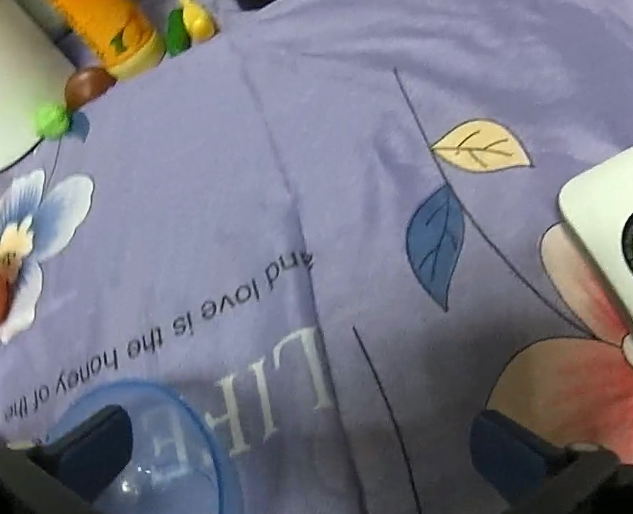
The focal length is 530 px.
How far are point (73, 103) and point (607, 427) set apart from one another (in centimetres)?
47.0

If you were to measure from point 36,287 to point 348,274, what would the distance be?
0.232 m

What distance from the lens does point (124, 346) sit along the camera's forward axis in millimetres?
275

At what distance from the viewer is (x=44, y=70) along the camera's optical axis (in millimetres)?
430

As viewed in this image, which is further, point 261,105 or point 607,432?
point 261,105

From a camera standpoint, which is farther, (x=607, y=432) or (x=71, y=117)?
(x=71, y=117)

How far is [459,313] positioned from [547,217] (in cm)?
6.0

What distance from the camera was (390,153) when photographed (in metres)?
0.272

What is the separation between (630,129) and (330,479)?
0.217 m

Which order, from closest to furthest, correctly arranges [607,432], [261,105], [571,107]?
[607,432] → [571,107] → [261,105]

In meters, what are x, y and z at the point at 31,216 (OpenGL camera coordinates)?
(-0.232, 0.036, -0.386)

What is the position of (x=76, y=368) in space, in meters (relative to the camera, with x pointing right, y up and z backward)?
(-0.140, -0.064, -0.282)

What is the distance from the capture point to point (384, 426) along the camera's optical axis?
0.665 ft

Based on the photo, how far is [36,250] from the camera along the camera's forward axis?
35.8 cm

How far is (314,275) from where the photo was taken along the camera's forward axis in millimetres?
252

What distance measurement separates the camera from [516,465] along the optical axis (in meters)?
0.100

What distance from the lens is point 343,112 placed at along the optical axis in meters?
0.302
